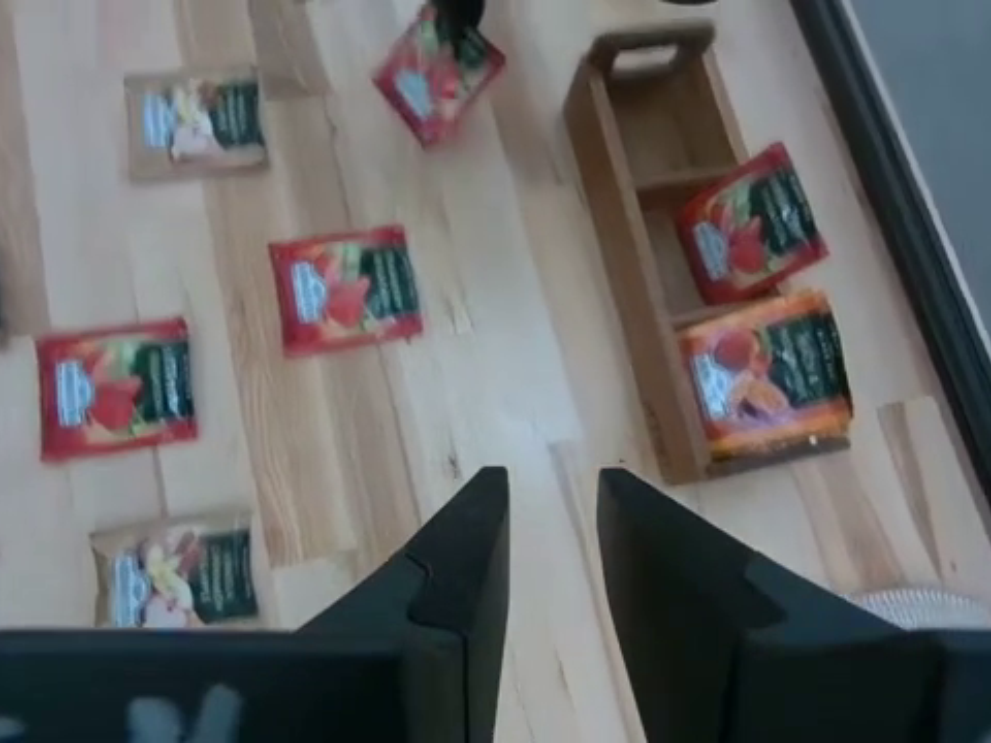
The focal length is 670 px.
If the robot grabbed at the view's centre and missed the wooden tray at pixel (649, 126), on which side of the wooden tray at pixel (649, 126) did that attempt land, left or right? left
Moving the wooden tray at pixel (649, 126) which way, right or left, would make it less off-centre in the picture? left
